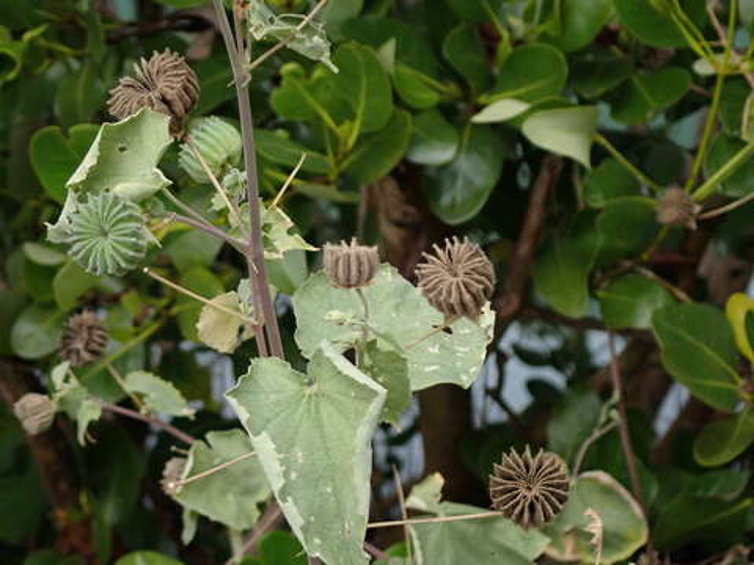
> Please tell me the depth of the green seed pod at 107,236 as seen from the camera. A rough figure will do. Use a full sentence.
Seen from the camera, the green seed pod at 107,236 lies at a depth of 34cm.
> Please report the distance between the lens and the brown woody branch at 527,244. A rough figure will do. Use a full sentence.
Seen from the camera, the brown woody branch at 527,244 lies at a depth of 54cm.
> ok so the leaf with holes at 395,327 and the dark green glossy leaf at 699,352, which one is further away from the camera in this shot
Use a full sentence.
Given the leaf with holes at 395,327 and the dark green glossy leaf at 699,352, the farther one from the lens is the dark green glossy leaf.
> what is distance between the green seed pod at 107,236 and the brown dried seed pod at 157,88
A rough figure will do. Use a full sentence.
The brown dried seed pod at 157,88 lies at a distance from the green seed pod at 107,236 of about 4cm.
> What distance separates the brown dried seed pod at 157,88 from the camera? A rough figure will do. Use a full sentence.
Along the camera's viewing axis, the brown dried seed pod at 157,88 is 36cm out.
